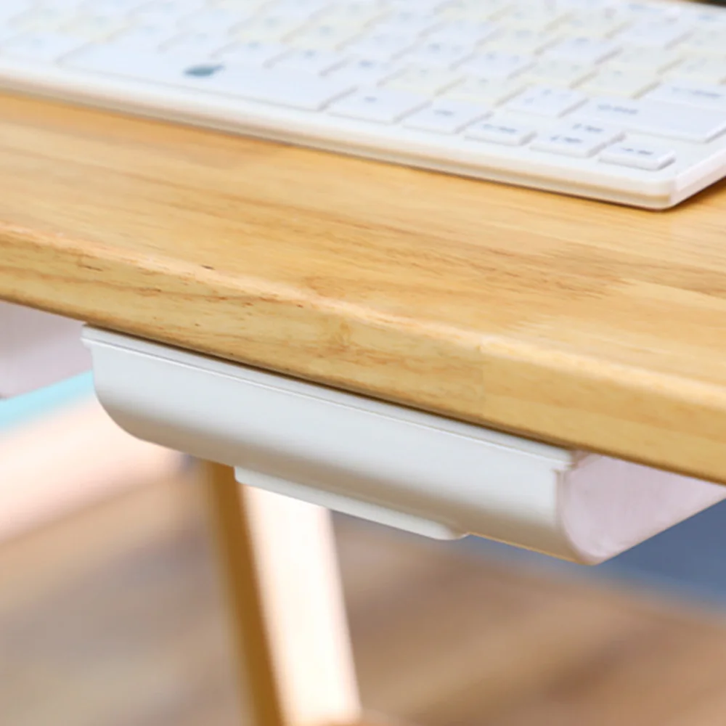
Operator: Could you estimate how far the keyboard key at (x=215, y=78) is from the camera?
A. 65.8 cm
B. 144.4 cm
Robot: A. 65.8 cm
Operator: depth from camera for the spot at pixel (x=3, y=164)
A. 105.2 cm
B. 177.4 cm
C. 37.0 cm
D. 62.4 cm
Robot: D. 62.4 cm
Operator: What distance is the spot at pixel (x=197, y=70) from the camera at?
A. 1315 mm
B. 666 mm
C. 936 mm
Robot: B. 666 mm
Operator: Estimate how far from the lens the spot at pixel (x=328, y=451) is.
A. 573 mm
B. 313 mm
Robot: A. 573 mm
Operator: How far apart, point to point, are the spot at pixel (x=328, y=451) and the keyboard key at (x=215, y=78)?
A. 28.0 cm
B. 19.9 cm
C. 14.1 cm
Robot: C. 14.1 cm
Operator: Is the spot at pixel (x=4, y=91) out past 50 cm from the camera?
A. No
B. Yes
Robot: B. Yes
